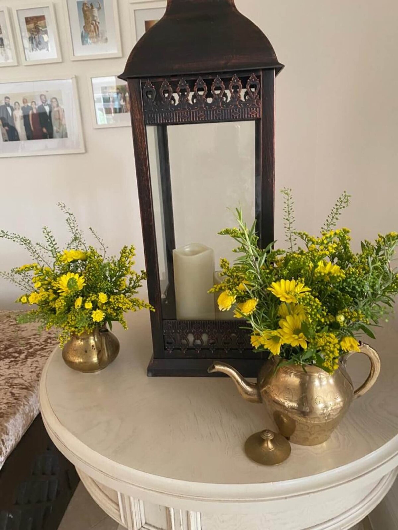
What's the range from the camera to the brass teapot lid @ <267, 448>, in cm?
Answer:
Looks like 90.4 cm.
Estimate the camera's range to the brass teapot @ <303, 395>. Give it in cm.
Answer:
The brass teapot @ <303, 395> sits about 89.0 cm away.
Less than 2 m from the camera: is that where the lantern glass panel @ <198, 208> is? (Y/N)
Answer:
Y
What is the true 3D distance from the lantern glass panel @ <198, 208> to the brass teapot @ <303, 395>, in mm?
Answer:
It comes to 375 mm.
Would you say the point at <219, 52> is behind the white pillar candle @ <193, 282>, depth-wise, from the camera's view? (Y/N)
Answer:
N
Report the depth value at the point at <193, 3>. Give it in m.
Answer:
The point at <193, 3> sits about 0.979 m away.
